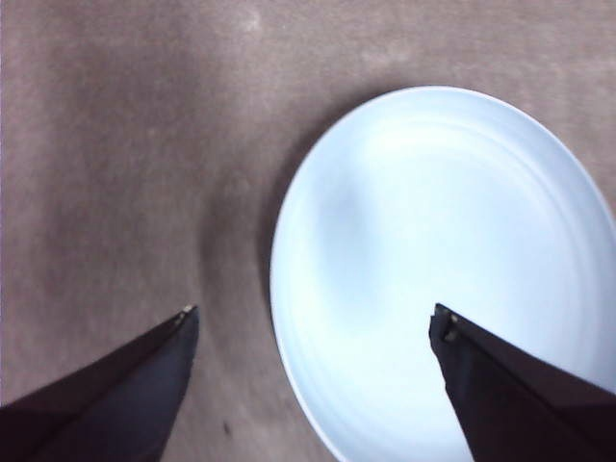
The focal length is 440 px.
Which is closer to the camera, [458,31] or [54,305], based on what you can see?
[54,305]

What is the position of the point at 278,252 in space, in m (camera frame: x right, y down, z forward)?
(-0.017, 0.010, 0.204)

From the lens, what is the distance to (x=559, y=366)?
0.243 meters

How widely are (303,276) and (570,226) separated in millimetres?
165

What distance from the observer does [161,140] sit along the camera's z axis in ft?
0.701

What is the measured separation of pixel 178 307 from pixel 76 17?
15.0 cm

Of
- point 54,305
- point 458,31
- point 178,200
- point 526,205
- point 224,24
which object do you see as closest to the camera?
point 54,305

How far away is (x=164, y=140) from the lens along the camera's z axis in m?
0.214

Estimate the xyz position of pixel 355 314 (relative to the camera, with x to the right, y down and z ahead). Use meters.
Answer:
(0.020, 0.042, 0.220)

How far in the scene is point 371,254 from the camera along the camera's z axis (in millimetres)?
228

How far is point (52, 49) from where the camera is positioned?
208mm

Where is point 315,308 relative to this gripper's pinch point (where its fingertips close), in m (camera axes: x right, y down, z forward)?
(0.000, 0.010, 0.078)

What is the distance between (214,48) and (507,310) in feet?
0.698

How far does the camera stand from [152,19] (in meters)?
0.224

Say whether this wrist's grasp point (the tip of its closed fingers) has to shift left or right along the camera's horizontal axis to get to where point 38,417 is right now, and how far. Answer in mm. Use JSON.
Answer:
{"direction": "left", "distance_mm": 42}

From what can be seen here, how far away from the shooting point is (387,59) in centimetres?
26.0

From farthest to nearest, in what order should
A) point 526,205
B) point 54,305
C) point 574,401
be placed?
point 526,205 → point 54,305 → point 574,401

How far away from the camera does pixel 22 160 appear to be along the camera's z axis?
195 millimetres

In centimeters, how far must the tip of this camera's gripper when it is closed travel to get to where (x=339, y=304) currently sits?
8.7

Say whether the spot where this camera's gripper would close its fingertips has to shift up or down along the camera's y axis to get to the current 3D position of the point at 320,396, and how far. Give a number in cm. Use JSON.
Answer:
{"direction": "down", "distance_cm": 4.8}

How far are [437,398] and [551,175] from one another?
0.144 m

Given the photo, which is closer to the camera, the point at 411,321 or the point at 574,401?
the point at 574,401

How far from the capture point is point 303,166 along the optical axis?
8.33 inches

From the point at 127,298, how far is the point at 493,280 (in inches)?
7.46

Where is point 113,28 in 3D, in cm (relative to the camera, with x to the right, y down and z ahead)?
(-10.0, -10.1, 21.8)

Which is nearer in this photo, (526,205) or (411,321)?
(411,321)

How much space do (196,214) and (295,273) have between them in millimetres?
56
